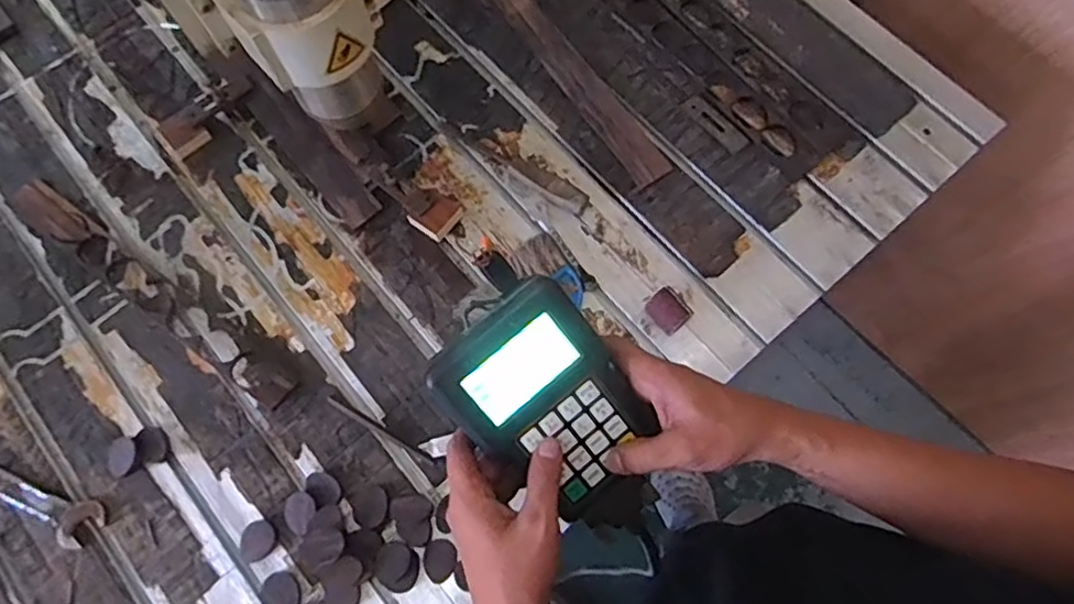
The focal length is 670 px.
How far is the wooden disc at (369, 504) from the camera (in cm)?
73.2
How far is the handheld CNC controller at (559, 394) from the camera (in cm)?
45.8
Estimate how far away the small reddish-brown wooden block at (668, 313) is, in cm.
78.2
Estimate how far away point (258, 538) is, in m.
0.724
